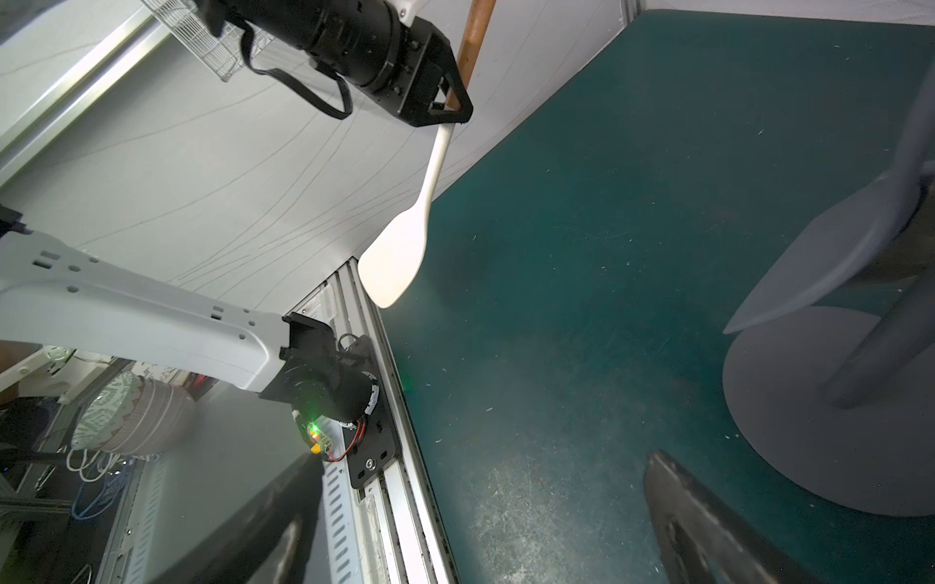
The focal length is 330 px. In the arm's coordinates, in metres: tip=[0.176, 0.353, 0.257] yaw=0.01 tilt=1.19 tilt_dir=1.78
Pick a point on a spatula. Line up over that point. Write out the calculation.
Spatula: at (399, 257)
Where the gripper would land: (613, 538)
Offset right in the image ≈ -0.163 m
Offset up in the image ≈ 0.246 m
Image right, in the arm's axes = (cos(yaw), sin(yaw)) = (cos(0.01), sin(0.01)) = (1.000, 0.010)
Image up, in the arm's axes = (-sin(yaw), cos(yaw)) = (-0.010, 1.000)
Move = offset right × image right + offset up × image up = -0.163 × (1.000, 0.010) + 0.246 × (-0.010, 1.000) = (-0.165, 0.244) m
Goal = tip + move = (0.176, 0.353) + (-0.165, 0.244) = (0.011, 0.597) m
Distance to move = √((-0.165)² + 0.244²) = 0.295 m
Lined up already (within 0.02 m)? 0.295 ≥ 0.02, so no
